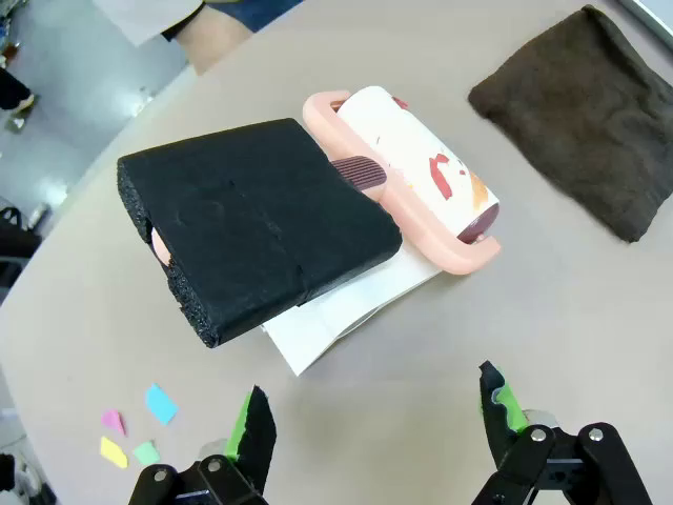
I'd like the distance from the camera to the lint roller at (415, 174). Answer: Relative to the camera, the lint roller at (415, 174) sits at a depth of 18.6 centimetres.
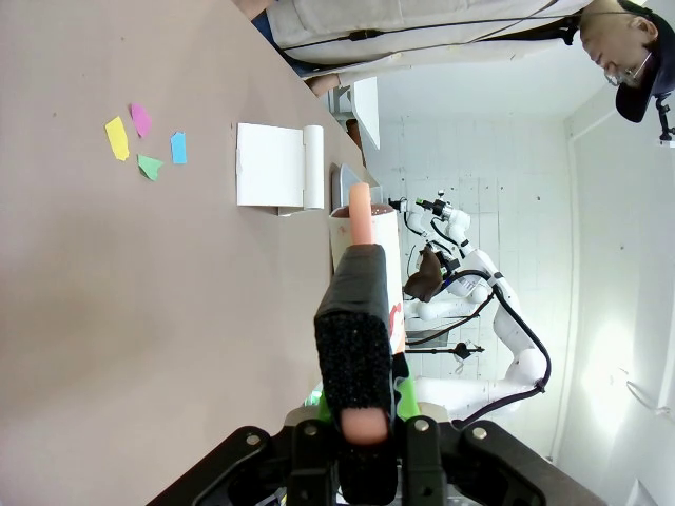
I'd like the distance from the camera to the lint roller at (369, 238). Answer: Relative to the camera, the lint roller at (369, 238) sits at a depth of 15.7 centimetres.
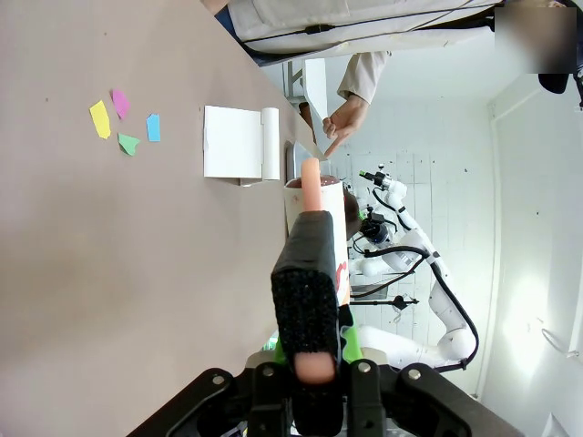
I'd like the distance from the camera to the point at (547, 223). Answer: Relative to the camera, the point at (547, 223) sits at a depth of 254.5 centimetres.
